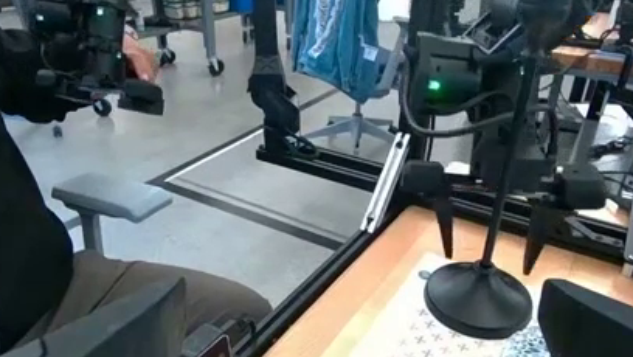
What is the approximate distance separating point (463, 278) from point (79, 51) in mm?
514

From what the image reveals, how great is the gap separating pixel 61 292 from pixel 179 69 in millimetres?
3993

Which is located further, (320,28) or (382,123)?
(382,123)

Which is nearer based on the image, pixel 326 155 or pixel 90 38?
pixel 90 38

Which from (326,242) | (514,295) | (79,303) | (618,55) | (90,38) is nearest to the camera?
(514,295)

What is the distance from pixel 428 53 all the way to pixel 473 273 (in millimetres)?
222

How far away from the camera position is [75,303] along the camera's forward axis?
77.6cm

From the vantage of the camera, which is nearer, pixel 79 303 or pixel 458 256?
pixel 458 256

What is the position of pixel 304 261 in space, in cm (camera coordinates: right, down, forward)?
(-4.5, 33.5, 201.4)

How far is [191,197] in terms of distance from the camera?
8.096 feet

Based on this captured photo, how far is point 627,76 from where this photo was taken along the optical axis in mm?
1622

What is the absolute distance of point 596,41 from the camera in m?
1.76

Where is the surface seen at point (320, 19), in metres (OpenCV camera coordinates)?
(0.022, -0.802, 2.612)

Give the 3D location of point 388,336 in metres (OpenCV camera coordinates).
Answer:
(0.043, 0.094, 0.295)

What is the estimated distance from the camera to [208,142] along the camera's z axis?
3070 mm

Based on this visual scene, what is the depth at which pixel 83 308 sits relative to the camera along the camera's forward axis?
77.6cm

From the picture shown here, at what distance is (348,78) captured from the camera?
8.627 ft

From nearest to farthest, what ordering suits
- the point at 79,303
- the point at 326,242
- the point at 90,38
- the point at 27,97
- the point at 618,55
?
the point at 90,38, the point at 27,97, the point at 79,303, the point at 618,55, the point at 326,242

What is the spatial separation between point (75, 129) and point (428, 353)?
11.068 ft

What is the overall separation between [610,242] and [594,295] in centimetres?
63.3

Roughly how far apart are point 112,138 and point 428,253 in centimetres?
284.4

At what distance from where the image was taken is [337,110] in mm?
3554

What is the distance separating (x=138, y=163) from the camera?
9.150 ft
